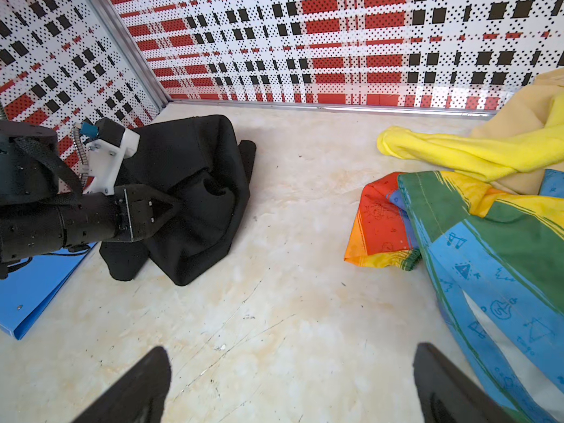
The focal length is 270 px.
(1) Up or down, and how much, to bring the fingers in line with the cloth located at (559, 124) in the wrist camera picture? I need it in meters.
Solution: According to the wrist camera, the cloth located at (559, 124) sits relative to the claw's center line at 0.021 m up.
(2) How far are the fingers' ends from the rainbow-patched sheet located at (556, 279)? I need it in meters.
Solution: Distance from the claw tips to the rainbow-patched sheet located at (556, 279) is estimated at 0.257 m.
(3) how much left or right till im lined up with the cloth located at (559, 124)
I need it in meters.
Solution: The horizontal offset in the image from the tool tip to the cloth located at (559, 124) is 0.336 m right.
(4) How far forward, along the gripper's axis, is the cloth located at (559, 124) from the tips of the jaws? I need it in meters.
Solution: Along the gripper's pointing direction, the cloth located at (559, 124) lies ahead of the fingertips by 0.284 m.
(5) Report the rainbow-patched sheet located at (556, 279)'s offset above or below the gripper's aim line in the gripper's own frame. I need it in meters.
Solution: In the gripper's own frame, the vertical correction needed to align with the rainbow-patched sheet located at (556, 279) is 0.065 m down.
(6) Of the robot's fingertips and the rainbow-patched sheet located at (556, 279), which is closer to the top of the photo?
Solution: The rainbow-patched sheet located at (556, 279) is nearer the top of the photo than the robot's fingertips.
